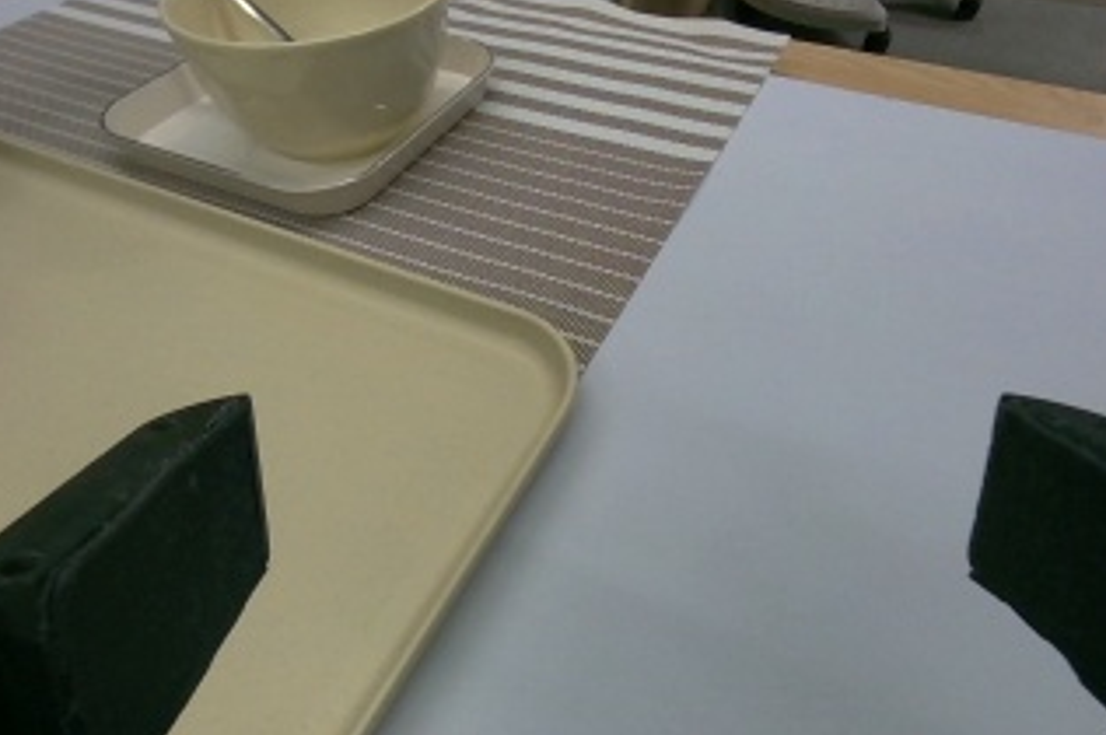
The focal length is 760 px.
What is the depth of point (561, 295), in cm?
28.4
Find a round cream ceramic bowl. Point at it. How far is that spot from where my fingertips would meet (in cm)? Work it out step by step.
Where the fingertips would meet: at (607, 432), depth ≈ 11.2 cm
Round cream ceramic bowl: at (323, 92), depth ≈ 30.1 cm
Ahead = object depth − fingertip depth = 30.1 − 11.2 = 18.9 cm
Right of the fingertips ≈ -9.7 cm
Down from the fingertips ≈ -12.1 cm
Distance = √(ahead² + right² + down²) = √(18.9² + (-9.7)² + (-12.1)²) = 24.4 cm
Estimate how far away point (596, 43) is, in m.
0.427
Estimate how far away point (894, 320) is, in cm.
27.2
